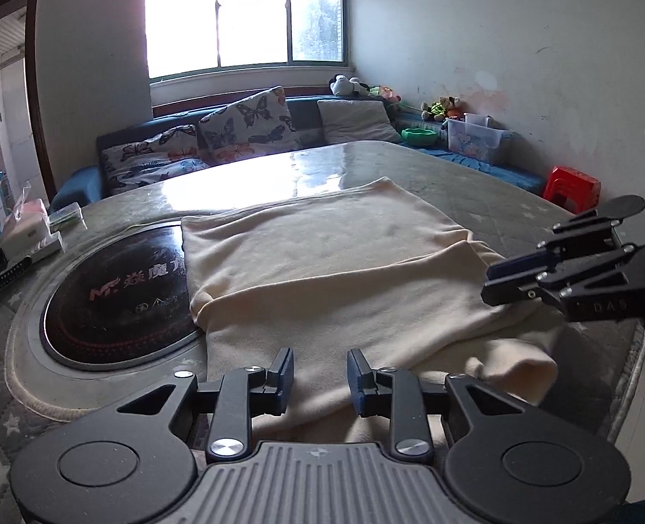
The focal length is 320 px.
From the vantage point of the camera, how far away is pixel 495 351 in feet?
0.553

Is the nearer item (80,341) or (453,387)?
(453,387)

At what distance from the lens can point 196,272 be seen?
26.1cm

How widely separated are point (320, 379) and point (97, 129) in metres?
2.171

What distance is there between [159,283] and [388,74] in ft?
9.941

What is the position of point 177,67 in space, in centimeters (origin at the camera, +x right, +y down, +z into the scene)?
(-124.7, -171.7, 218.0)

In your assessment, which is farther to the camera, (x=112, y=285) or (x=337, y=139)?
(x=337, y=139)

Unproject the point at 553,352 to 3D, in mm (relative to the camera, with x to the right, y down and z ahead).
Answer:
(168, 62, 178)

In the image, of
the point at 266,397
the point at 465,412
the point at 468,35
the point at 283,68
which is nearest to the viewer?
the point at 465,412

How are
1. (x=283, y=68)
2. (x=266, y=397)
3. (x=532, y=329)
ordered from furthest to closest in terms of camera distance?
(x=283, y=68), (x=532, y=329), (x=266, y=397)

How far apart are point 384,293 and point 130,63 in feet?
7.164

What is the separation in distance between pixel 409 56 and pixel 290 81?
3.713 feet

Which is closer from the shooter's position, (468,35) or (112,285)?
(112,285)

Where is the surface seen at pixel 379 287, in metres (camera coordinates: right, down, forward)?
(0.041, 0.018, 0.223)

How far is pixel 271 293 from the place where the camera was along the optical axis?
0.667 feet

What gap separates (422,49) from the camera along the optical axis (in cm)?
214.5

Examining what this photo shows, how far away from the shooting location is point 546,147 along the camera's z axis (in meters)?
1.611

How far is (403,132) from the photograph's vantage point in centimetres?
215.5

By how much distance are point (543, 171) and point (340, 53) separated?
2.385 metres

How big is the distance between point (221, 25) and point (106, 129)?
1.507 meters

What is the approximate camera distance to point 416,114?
233.6 centimetres

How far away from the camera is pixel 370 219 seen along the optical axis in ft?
1.122

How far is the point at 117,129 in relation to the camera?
159.3 cm
